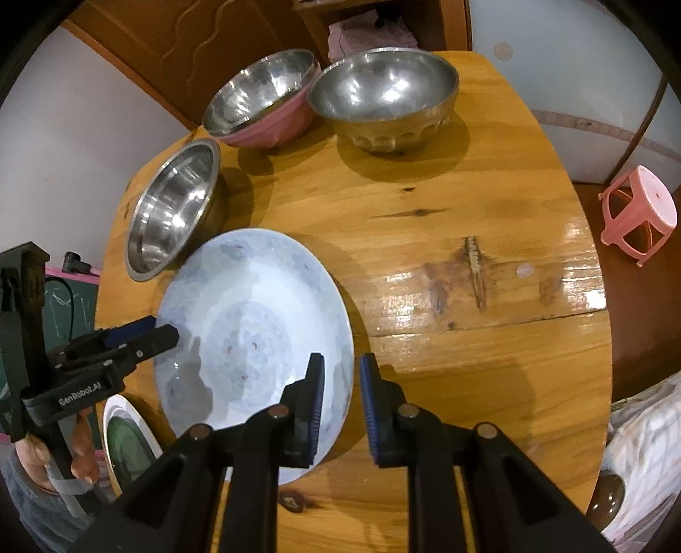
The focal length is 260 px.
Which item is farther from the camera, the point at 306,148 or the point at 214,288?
the point at 306,148

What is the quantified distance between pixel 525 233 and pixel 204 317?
9.70 inches

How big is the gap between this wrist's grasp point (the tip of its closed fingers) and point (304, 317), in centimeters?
4.6

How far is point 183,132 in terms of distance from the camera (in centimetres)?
106.5

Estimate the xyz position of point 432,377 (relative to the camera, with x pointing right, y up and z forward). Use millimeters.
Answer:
(54, -50, 142)

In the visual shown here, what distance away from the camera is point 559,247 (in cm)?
12.9

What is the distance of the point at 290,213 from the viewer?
201mm

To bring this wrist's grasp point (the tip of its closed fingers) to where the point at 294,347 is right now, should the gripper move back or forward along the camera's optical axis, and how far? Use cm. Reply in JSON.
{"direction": "forward", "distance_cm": 3.4}

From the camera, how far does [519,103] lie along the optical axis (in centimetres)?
15.7

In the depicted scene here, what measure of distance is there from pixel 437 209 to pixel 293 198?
11.5cm

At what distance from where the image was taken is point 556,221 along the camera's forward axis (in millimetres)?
133

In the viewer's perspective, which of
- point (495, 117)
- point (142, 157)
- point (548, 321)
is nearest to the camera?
point (548, 321)

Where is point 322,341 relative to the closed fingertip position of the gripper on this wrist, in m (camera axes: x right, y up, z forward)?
(-0.012, 0.007, 0.023)

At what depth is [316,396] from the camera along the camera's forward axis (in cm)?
8.4

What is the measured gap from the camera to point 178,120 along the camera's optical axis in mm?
1008

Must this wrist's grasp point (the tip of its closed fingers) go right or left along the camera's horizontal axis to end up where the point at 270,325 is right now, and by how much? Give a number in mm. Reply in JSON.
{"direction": "left", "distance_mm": 50}

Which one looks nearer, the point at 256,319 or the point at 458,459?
the point at 458,459

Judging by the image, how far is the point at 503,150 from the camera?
0.155 metres

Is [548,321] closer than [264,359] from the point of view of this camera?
Yes

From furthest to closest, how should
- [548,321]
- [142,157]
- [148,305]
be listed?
[142,157]
[148,305]
[548,321]

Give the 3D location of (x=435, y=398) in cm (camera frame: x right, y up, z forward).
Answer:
(5.6, -6.3, 13.9)

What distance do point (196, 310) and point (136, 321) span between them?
0.072 metres

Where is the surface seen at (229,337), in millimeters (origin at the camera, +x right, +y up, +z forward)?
(-84, -34, 182)

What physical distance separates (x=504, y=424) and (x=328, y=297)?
0.134 m

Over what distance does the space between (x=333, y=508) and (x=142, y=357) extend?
0.173 meters

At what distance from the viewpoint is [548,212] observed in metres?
0.136

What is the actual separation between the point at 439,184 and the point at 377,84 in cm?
10.1
